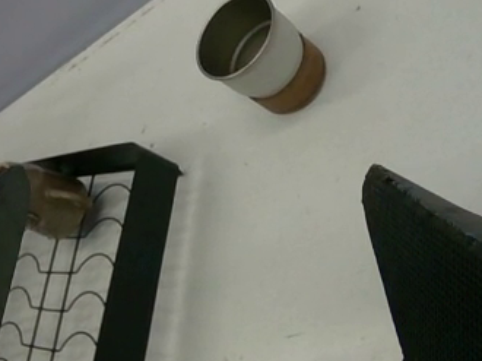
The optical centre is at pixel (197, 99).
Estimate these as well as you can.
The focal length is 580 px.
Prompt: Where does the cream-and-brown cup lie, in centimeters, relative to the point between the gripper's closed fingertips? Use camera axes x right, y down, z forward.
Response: 6.4, -3.3, 29.4

